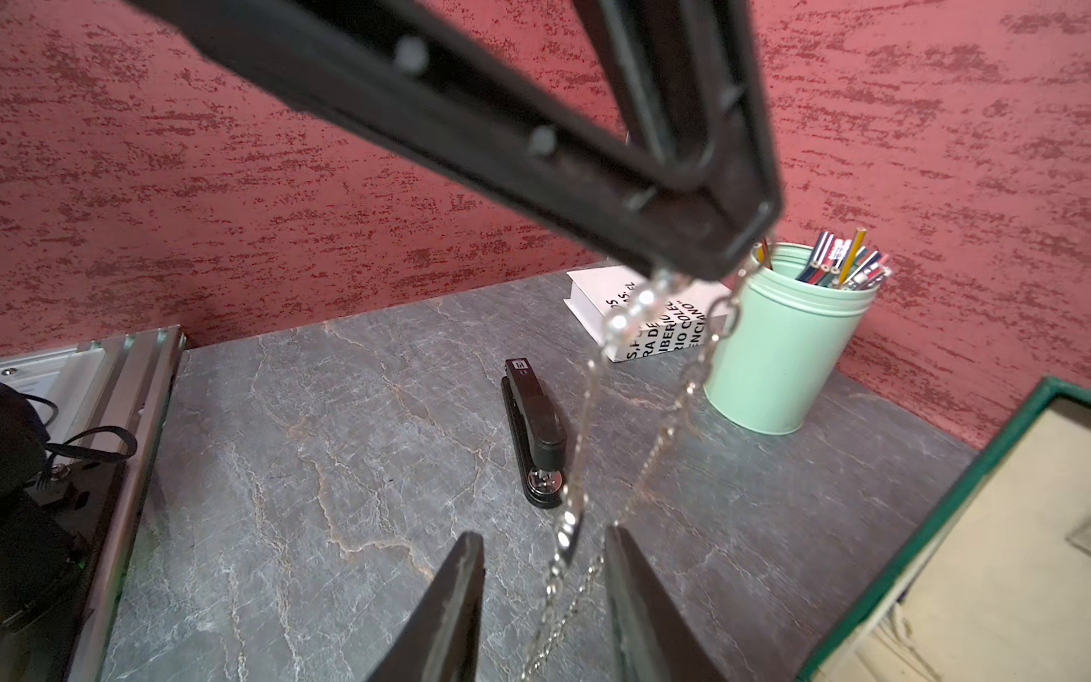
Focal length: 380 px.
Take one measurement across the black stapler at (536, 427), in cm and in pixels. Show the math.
True size ≈ 14.4 cm
Edges: (522, 358), (553, 507)
Size in the image = sqrt((553 - 522)^2 + (507 - 358)^2) = 152 px
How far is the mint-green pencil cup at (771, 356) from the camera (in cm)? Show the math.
True size ≈ 15.1 cm
Edges: (734, 422), (813, 285)
Size in the image = sqrt((813 - 734)^2 + (422 - 285)^2) = 158 px
Distance = focal length * true size / size in the image = 380 * 15.1 / 158 = 36.3 cm
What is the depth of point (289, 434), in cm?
36.0
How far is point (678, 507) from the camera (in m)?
0.324
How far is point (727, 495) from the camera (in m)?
0.337
